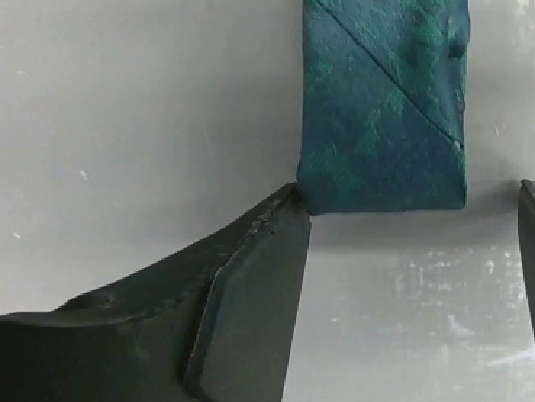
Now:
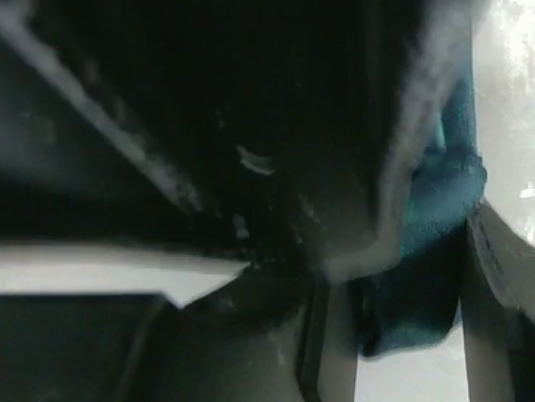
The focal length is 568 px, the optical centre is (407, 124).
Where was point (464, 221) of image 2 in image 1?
on the gripper
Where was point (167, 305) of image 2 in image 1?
on the gripper
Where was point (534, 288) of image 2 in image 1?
on the gripper
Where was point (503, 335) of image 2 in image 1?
on the gripper
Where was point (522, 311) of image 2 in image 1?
on the gripper
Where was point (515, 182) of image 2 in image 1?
out of view
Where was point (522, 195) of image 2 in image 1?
out of view
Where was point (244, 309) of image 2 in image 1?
on the gripper
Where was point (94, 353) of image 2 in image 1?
on the gripper
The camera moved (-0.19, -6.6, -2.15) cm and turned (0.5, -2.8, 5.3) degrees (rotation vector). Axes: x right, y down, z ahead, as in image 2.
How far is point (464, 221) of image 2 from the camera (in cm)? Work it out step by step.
Same point in image 1: it moves with the camera, so can't triangulate
Depth by eye ≈ 11.9 cm
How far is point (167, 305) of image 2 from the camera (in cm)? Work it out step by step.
Same point in image 1: it moves with the camera, so can't triangulate
Depth by eye ≈ 3.8 cm
